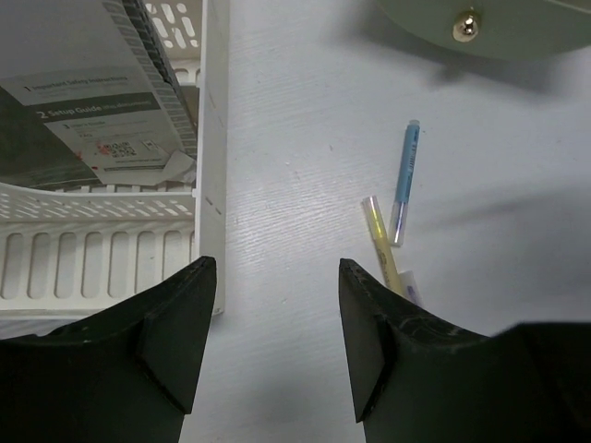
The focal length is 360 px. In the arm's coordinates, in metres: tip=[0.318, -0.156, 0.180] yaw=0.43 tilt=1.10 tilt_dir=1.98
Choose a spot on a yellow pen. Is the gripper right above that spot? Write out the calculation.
Yellow pen: pixel (370, 203)
Spot straight below the gripper: (277, 286)
Error right in the picture ≈ 0.083 m
Error up in the picture ≈ 0.074 m
Picture right, in the arm's axes = (cos(yaw), sin(yaw)) = (cos(0.43), sin(0.43)) = (0.909, 0.417)
Picture up, in the arm's axes = (-sin(yaw), cos(yaw)) = (-0.417, 0.909)
Move = error right × picture right + error up × picture up = 0.083 × (0.909, 0.417) + 0.074 × (-0.417, 0.909) = (0.045, 0.102) m
New position = tip + move = (0.318, -0.156) + (0.045, 0.102) = (0.363, -0.054) m
Distance to move = √(0.045² + 0.102²) = 0.111 m
Lined up (within 0.02 m)? 0.111 ≥ 0.02, so no
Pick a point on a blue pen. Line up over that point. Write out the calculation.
Blue pen: pixel (411, 137)
Spot straight below the gripper: (277, 286)
Error right in the picture ≈ 0.124 m
Error up in the picture ≈ 0.137 m
Picture right, in the arm's axes = (cos(yaw), sin(yaw)) = (cos(0.43), sin(0.43)) = (0.909, 0.417)
Picture up, in the arm's axes = (-sin(yaw), cos(yaw)) = (-0.417, 0.909)
Move = error right × picture right + error up × picture up = 0.124 × (0.909, 0.417) + 0.137 × (-0.417, 0.909) = (0.056, 0.176) m
New position = tip + move = (0.318, -0.156) + (0.056, 0.176) = (0.374, 0.020) m
Distance to move = √(0.056² + 0.176²) = 0.185 m
Lined up to begin with (within 0.02 m)? 0.185 ≥ 0.02, so no
